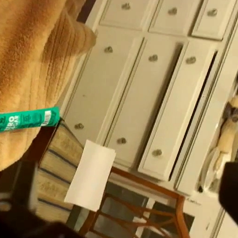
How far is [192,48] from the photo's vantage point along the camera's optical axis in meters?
1.649

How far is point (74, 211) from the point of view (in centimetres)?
154.6

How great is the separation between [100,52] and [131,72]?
0.219 meters

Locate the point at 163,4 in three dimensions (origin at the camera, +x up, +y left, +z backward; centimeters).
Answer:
(57.3, -21.1, -179.9)

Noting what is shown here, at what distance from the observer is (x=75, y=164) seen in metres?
1.401

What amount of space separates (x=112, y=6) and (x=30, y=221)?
6.262 ft

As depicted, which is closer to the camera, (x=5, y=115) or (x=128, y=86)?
(x=5, y=115)

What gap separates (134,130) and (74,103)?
0.362 meters

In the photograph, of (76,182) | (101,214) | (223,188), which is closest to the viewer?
(223,188)

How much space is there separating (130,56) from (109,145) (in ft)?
1.534

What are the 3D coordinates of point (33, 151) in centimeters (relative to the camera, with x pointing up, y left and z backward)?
(-11.5, 30.3, -117.9)

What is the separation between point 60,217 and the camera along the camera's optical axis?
55.40 inches

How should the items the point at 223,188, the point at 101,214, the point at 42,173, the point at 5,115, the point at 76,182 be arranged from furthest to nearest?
the point at 101,214 > the point at 76,182 > the point at 42,173 > the point at 5,115 > the point at 223,188

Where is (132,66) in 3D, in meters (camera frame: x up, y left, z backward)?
(0.262, -0.061, -1.760)

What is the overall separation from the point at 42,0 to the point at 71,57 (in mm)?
102

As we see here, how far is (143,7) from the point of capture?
183.7cm

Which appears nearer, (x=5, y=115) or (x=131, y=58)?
(x=5, y=115)

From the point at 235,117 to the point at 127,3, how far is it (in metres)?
0.806

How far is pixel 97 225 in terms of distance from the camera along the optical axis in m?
1.581

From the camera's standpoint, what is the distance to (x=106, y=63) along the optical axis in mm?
1812

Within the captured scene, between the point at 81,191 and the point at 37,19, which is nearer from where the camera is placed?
the point at 37,19

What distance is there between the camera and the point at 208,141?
1576mm

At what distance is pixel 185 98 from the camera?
1592mm
